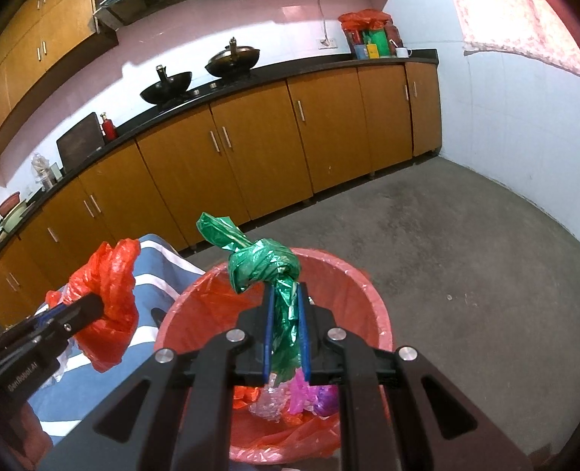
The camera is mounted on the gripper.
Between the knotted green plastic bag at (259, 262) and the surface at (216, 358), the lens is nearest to the surface at (216, 358).
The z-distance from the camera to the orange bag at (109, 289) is 11.7 cm.
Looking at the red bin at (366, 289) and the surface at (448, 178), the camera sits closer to the red bin at (366, 289).
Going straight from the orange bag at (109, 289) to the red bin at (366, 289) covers 24.3 cm.
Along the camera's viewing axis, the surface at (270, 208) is 125.1 cm out.
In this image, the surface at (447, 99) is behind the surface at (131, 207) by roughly 18.3 cm.
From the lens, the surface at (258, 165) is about 109.9 cm away.
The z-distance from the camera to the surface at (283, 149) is 109.7 cm.
